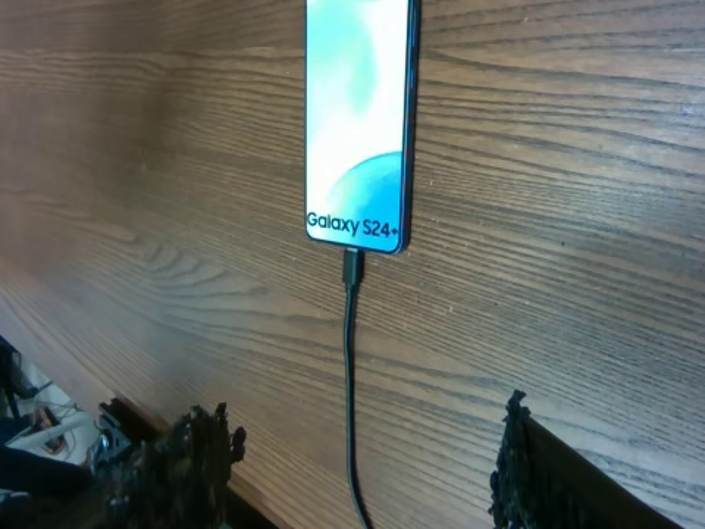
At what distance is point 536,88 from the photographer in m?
0.217

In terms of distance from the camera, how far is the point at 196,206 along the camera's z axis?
0.396 metres

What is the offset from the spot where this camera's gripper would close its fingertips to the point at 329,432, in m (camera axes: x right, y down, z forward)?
(-0.019, 0.085, 0.244)

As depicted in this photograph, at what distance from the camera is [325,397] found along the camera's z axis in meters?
0.336

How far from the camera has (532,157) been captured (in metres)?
0.223

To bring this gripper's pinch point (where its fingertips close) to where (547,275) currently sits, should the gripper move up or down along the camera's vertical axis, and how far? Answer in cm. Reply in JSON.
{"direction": "up", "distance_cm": 2.9}

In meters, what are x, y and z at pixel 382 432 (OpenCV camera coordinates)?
(0.020, 0.109, 0.308)

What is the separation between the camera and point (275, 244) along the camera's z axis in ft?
1.125

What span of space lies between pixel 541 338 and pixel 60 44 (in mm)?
544

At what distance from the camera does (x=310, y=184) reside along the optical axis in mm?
302

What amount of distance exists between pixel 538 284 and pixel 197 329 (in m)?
0.300

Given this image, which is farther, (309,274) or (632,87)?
(309,274)

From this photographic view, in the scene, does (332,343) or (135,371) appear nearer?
(332,343)

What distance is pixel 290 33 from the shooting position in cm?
30.4

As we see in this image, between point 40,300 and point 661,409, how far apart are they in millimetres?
710

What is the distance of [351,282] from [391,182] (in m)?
0.069

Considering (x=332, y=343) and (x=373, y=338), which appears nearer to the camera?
(x=373, y=338)

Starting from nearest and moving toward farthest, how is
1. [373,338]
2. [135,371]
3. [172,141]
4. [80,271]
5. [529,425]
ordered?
[529,425], [373,338], [172,141], [135,371], [80,271]

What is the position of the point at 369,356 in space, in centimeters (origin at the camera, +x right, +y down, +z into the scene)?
(1.1, 5.9, 30.5)

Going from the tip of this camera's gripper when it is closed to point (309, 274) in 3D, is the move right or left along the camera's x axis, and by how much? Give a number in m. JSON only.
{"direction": "left", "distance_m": 0.032}

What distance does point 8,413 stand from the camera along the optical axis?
2892mm

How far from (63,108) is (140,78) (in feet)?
0.522

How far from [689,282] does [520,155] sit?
0.091 m

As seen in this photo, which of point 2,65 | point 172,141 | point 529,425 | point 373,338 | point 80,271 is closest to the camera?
point 529,425

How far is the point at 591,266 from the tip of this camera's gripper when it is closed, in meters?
0.164

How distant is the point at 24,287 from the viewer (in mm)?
681

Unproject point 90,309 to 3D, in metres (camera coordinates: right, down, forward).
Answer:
(-0.300, 0.051, 0.555)
